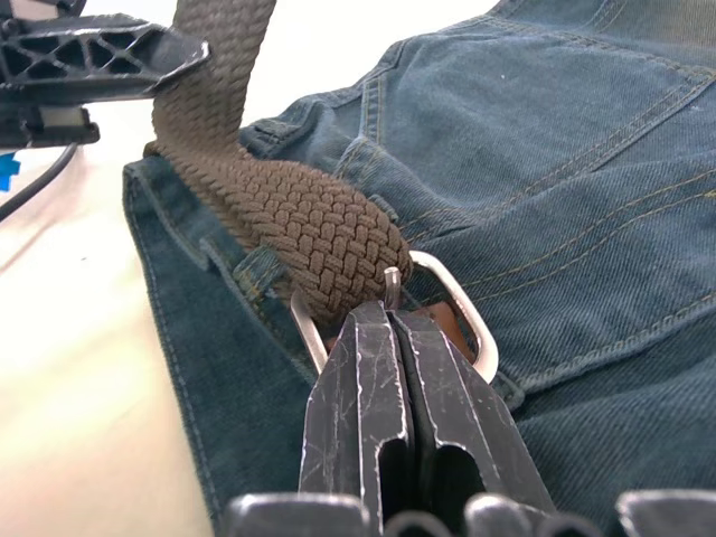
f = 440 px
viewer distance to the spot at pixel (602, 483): 9.4cm.
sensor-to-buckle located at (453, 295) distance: 11.8cm.
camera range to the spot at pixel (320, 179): 12.5cm.
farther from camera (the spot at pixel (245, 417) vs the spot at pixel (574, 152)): The spot at pixel (574, 152).
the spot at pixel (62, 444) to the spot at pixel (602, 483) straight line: 15.0cm.
